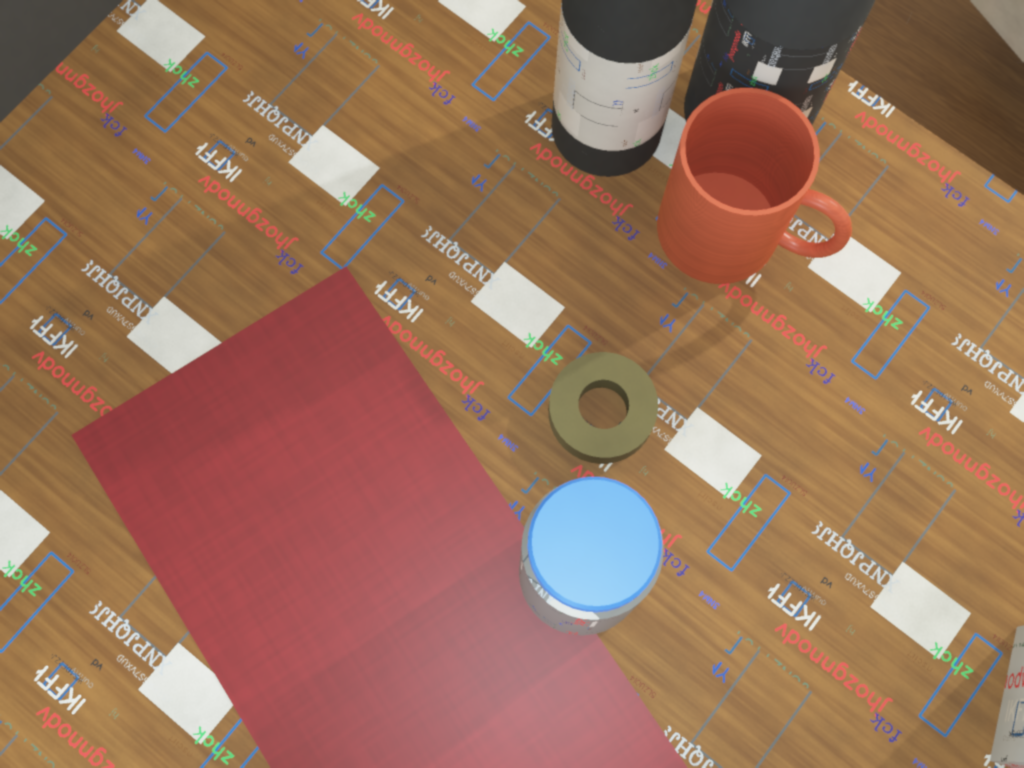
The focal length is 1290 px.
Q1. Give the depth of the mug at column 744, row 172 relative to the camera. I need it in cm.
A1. 85.6 centimetres.

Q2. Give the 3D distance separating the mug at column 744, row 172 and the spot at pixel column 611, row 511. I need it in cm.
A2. 29.3 centimetres.

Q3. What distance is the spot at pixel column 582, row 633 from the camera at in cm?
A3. 76.7 centimetres.

